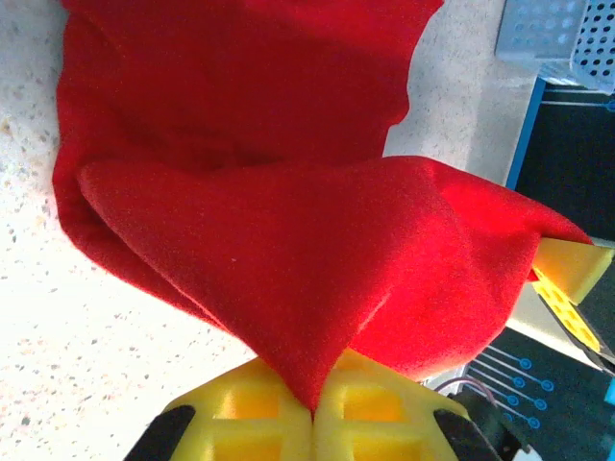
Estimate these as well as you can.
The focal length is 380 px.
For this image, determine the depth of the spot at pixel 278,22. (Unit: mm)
216 mm
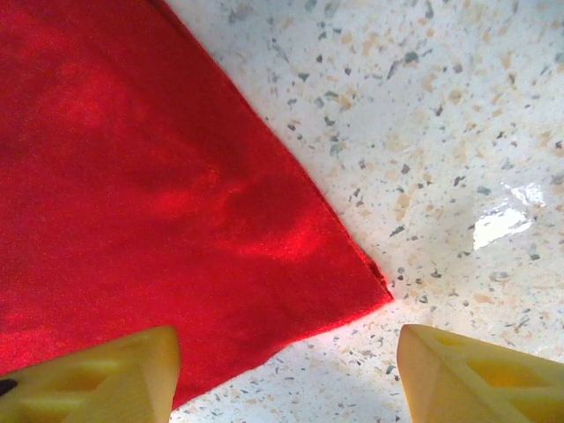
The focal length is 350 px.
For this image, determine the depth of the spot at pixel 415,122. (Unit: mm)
89 mm
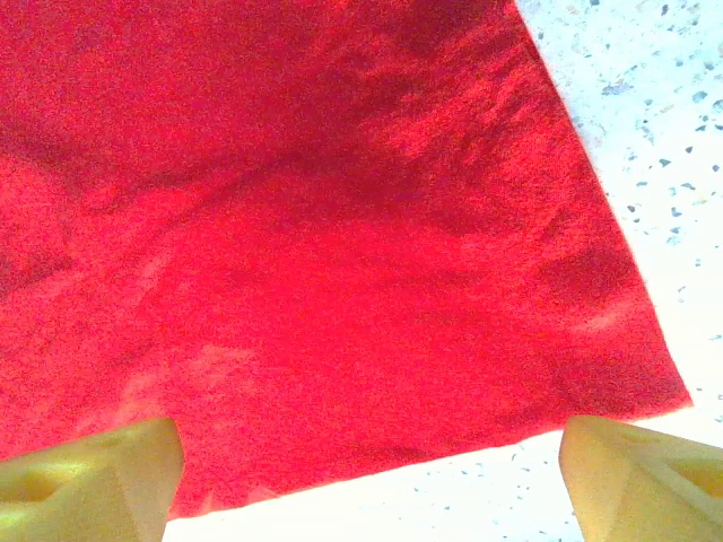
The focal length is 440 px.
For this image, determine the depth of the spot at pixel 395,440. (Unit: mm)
162 mm
